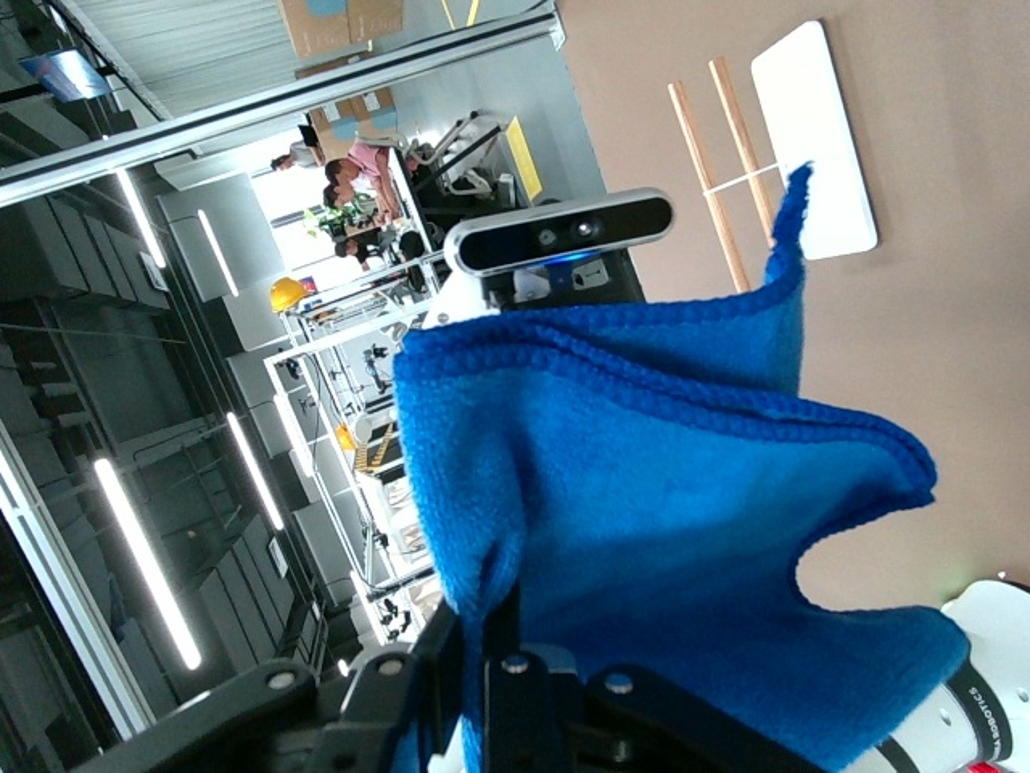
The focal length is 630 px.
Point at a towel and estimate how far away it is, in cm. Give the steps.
Position in the image: (644, 516)
Edge pixels: (430, 549), (926, 448)
Span in the image = √((926 - 430)² + (549 - 448)²) = 506 px
Real span ≈ 13.1 cm
Distance from the camera = focal length · real span / span in the image = 630 · 13.1 / 506 = 16.3 cm
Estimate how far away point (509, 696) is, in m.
0.106
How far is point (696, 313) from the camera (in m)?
0.150
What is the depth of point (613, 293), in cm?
25.7
